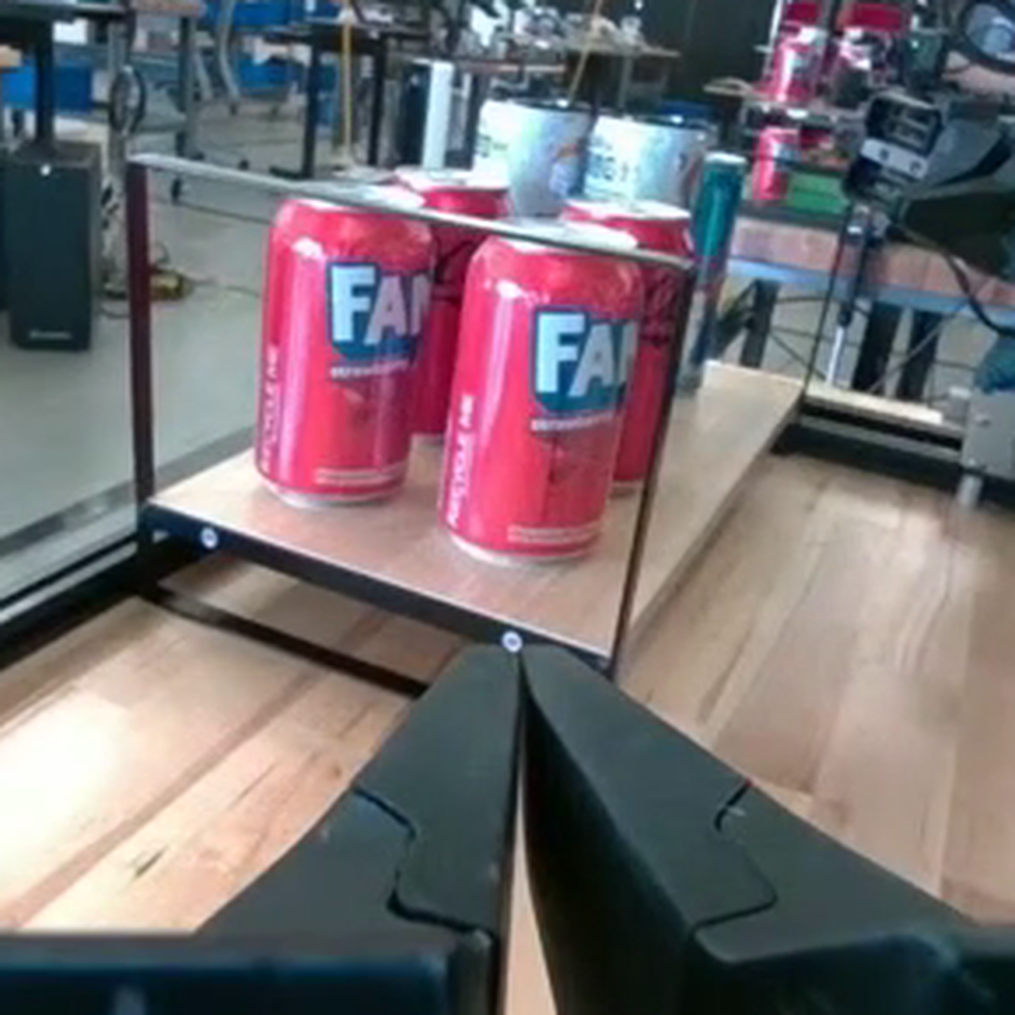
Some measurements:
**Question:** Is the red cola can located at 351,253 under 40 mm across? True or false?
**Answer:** false

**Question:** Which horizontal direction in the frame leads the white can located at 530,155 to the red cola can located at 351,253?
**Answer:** left

